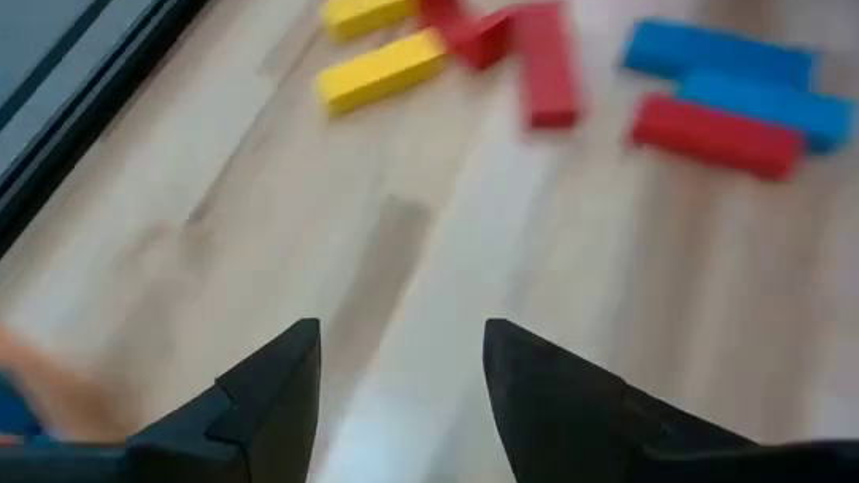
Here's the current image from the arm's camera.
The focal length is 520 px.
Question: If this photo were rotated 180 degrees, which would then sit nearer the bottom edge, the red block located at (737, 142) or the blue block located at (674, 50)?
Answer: The blue block

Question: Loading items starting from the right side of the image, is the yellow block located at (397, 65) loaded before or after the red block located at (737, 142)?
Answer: After

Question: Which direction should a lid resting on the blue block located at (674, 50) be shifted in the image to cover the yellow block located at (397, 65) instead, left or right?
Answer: Left

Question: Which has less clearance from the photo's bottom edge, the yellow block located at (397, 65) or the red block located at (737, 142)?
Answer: The red block

